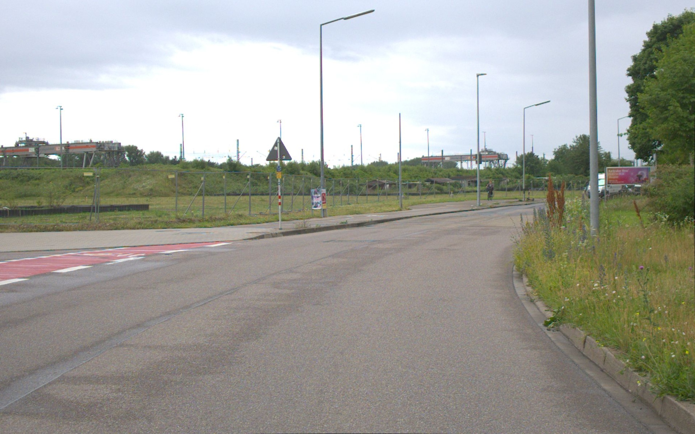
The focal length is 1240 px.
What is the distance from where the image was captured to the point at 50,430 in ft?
23.7

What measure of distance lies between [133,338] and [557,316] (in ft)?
14.9

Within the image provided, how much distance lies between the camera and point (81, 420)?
24.6ft

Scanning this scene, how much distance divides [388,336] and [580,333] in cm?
182

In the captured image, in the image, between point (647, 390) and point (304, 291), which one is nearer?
point (647, 390)

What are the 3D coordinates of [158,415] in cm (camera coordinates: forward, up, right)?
(760, -124, -115)

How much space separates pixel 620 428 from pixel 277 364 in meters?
3.22

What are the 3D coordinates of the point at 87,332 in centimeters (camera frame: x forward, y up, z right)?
(1189, -114, -247)

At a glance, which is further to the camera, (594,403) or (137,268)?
(137,268)

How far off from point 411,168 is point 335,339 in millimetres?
58734

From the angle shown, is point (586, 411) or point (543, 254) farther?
point (543, 254)

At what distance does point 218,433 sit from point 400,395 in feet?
5.82

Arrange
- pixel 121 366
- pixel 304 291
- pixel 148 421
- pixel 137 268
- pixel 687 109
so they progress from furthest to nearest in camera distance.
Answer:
pixel 687 109, pixel 137 268, pixel 304 291, pixel 121 366, pixel 148 421

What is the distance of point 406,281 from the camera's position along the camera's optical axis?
1773 cm

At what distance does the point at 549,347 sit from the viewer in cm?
1093

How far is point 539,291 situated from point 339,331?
4887 mm

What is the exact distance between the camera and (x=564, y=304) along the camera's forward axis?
14.0 m

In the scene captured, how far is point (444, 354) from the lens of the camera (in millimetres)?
10386

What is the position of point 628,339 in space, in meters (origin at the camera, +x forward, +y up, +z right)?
(9.78, -0.99, 2.23)

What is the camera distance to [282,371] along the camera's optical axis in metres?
9.61

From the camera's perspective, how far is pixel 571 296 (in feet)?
44.3

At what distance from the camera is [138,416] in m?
7.60

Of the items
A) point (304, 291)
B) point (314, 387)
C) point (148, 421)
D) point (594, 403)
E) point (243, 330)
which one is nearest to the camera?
point (148, 421)
